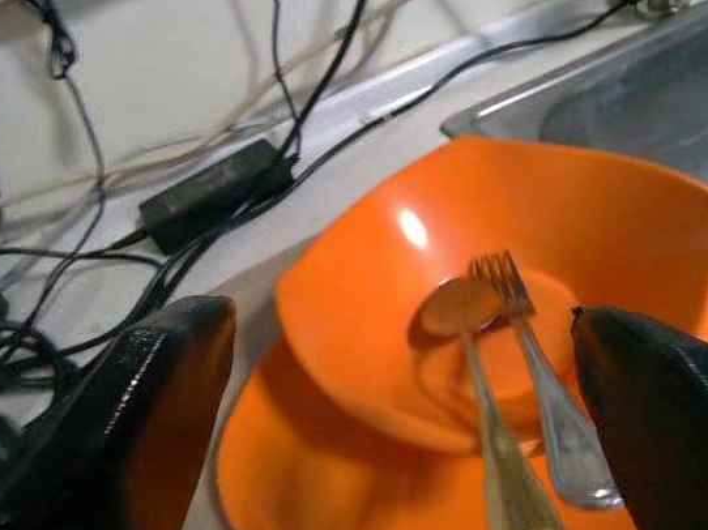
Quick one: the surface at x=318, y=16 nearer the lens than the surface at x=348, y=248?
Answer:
Nope.
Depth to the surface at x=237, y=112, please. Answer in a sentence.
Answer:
It's about 46.8 centimetres away.
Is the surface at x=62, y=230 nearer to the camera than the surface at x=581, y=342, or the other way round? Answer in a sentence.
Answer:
Pretty sure it's the surface at x=581, y=342.
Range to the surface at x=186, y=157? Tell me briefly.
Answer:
Somewhere near 47.8 centimetres.
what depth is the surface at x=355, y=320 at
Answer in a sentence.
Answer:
The camera is 27.9 centimetres from the surface at x=355, y=320.
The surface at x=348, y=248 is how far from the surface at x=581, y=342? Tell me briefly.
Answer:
Around 20.7 centimetres.
